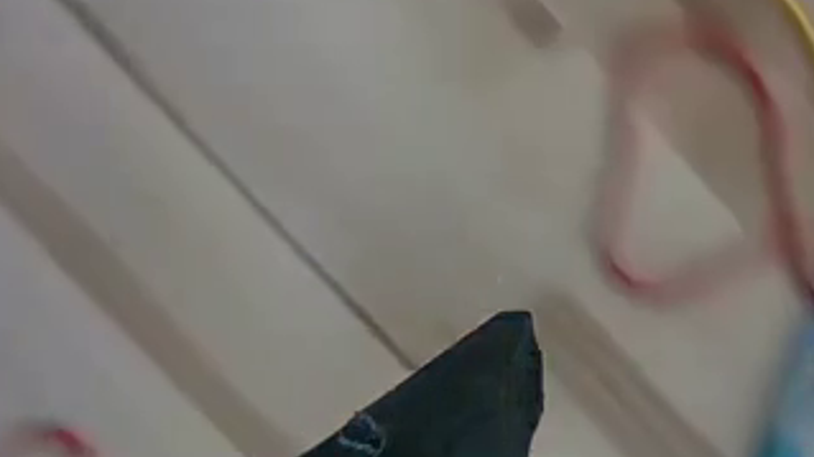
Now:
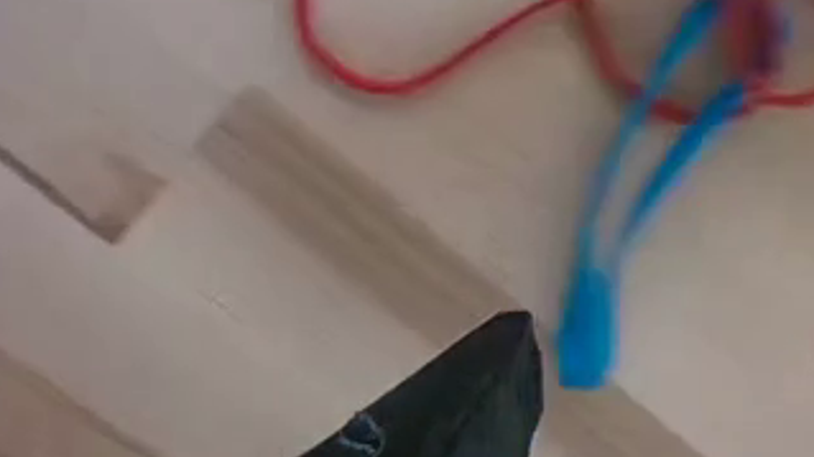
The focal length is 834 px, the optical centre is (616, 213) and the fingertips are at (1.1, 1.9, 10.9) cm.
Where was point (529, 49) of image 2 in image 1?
[753, 275]
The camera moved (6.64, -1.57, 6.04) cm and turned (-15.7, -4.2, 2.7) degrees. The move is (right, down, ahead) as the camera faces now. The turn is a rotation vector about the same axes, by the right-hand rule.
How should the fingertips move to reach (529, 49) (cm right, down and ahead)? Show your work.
Same point in image 1: (753, 275)
Lens distortion: small
With the camera's turn undone = (753, 275) rotated by (15.7, 4.2, -2.7) degrees = (818, 35)
Parallax in x = 818 - 529 = 289 px
Pixels from centre = 818 - 616 = 202 px
Depth = (focal length * move right - pixels from centre * move ahead) / parallax = (834 * 6.64 - 202 * 6.04) / 289 = (5537.76 - 1220.08) / 289 = 4317.68 / 289 = 14.9 cm
Right of the camera = (x - centre x) * depth / focal length = (529 - 616) * 14.9 / 834 = -1.6 cm
Down from the camera = (y - centre y) * depth / focal length = (49 - 213) * 14.9 / 834 = -2.9 cm
From the fingertips = (right, down, depth) - fingertips = (-1.6, -2.9, 14.9) - (1.1, 1.9, 10.9) = (-2.7, -4.8, 4.0) cm
Between the fingers? no
